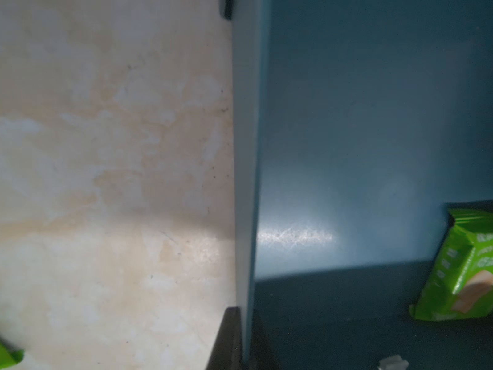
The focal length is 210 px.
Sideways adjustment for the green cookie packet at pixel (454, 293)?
Right: 138 millimetres.
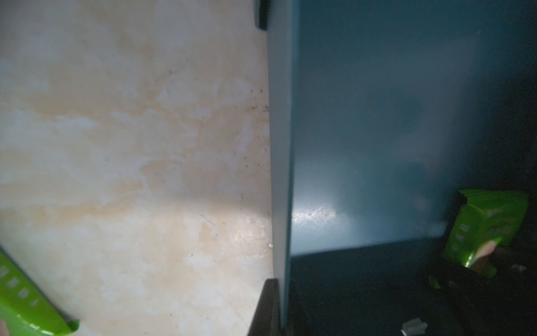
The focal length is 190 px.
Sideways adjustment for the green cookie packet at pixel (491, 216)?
Right: 135 millimetres.
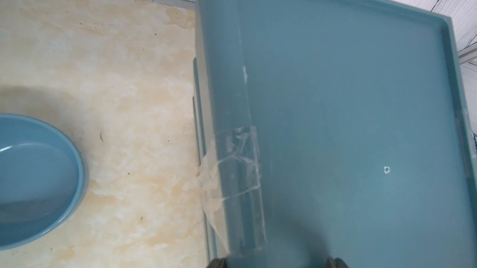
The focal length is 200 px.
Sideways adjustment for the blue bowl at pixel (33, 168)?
Left: 252 millimetres.
